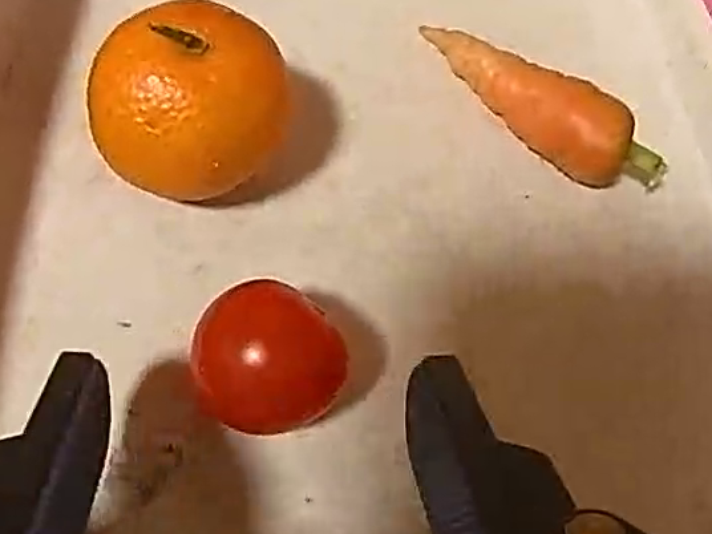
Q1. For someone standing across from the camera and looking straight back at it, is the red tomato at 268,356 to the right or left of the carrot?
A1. Right

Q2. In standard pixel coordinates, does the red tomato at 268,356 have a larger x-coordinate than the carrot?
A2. No

